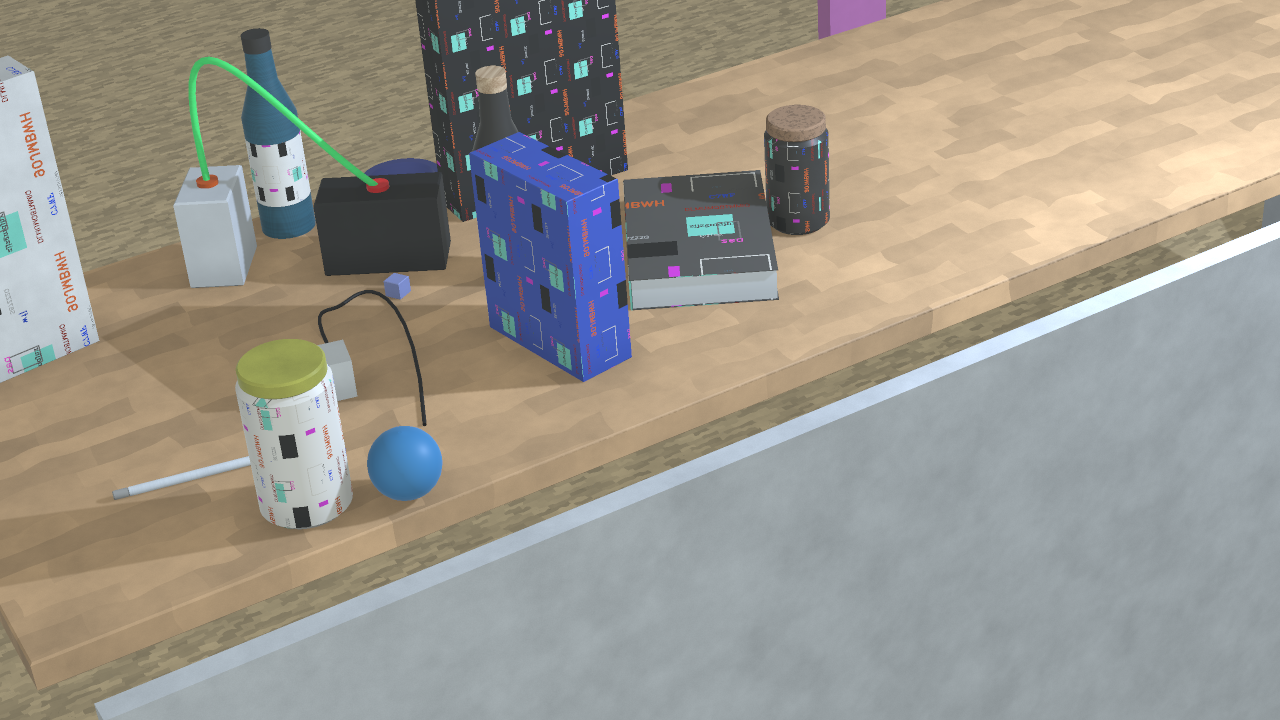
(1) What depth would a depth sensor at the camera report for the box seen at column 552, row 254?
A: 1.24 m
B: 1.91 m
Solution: B
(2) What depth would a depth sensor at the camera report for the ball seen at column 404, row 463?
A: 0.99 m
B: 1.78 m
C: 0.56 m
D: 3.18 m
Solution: B
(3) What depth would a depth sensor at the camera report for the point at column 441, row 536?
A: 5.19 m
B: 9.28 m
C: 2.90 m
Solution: C
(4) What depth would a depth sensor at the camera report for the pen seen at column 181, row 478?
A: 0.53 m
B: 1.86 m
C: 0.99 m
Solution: B
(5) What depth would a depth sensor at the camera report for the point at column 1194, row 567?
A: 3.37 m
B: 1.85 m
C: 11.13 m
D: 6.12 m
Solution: B
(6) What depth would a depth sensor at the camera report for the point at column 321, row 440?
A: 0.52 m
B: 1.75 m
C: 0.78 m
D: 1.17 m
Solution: B
